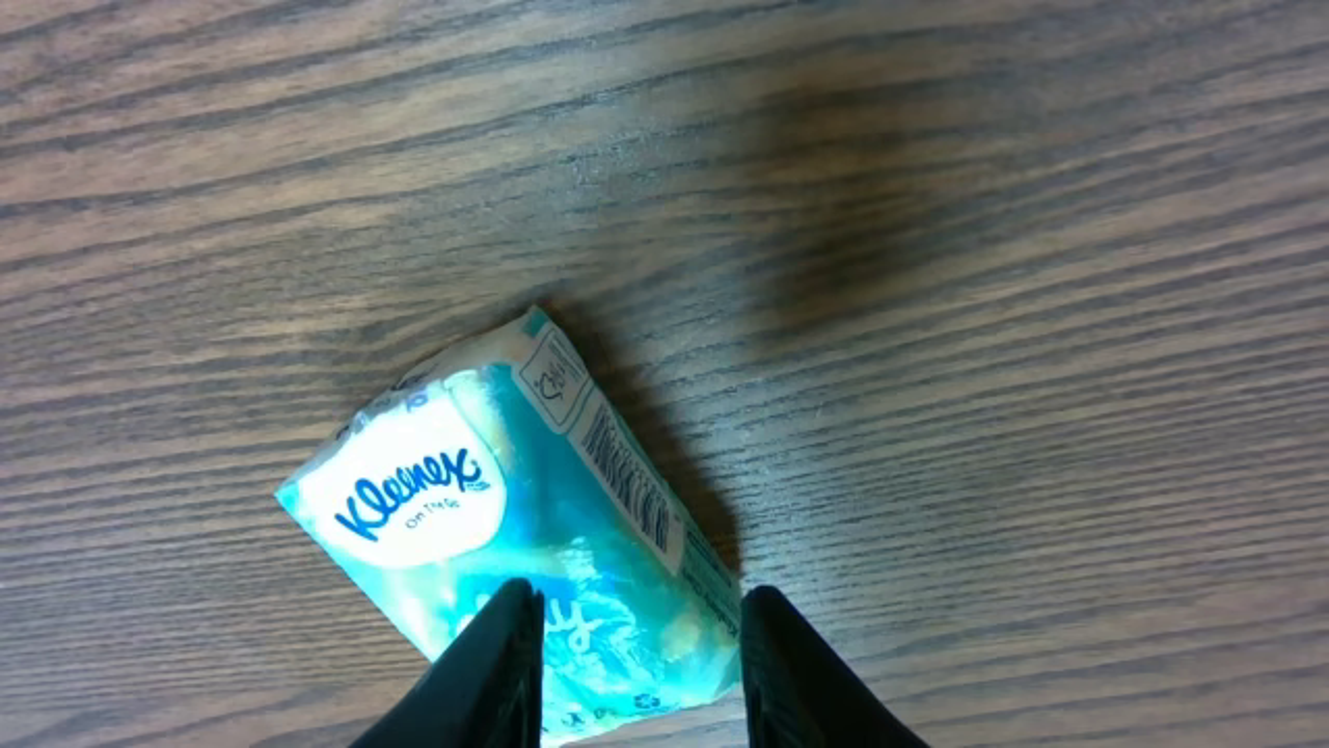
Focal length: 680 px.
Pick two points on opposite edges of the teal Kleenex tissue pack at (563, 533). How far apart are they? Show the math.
True span ≈ 5.1 cm
Edges: (412, 640), (655, 469)
Apparent span = √((655 − 412)² + (640 − 469)²) = 297 px
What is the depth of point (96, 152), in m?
0.114
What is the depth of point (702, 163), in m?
0.105
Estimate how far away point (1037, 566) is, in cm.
13.3
